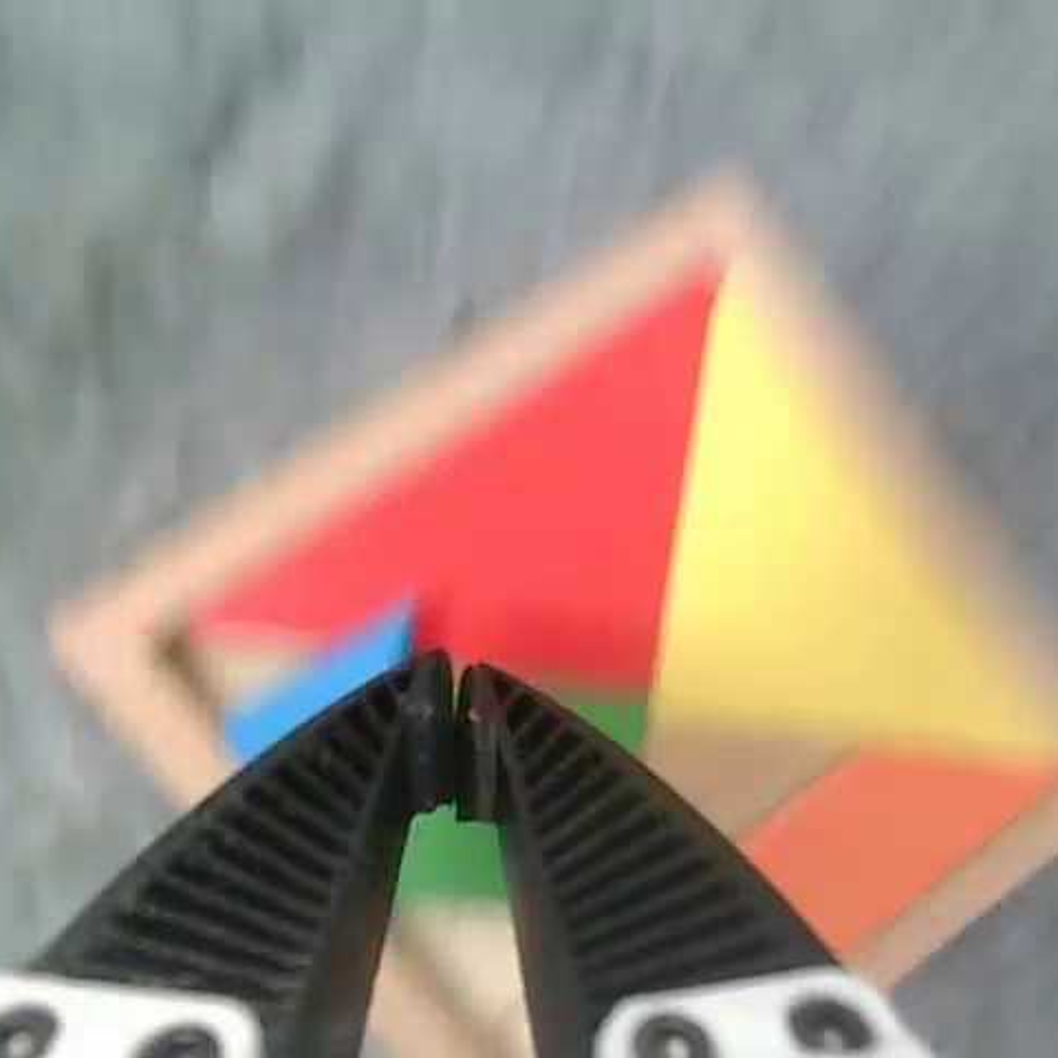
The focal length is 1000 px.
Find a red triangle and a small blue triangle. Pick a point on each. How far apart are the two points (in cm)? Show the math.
Red triangle: pixel (530, 538), depth ≈ 16.0 cm
Small blue triangle: pixel (274, 710), depth ≈ 15.6 cm
Gap across the image ≈ 4.8 cm
Depth gap = 16.0 − 15.6 = 0.4 cm
Straight-line distance = √(gap across the image² + depth gap²) = √(4.8² + 0.4²) = 4.8 cm
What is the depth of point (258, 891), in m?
0.087
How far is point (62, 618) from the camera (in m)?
0.159
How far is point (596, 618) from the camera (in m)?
0.162
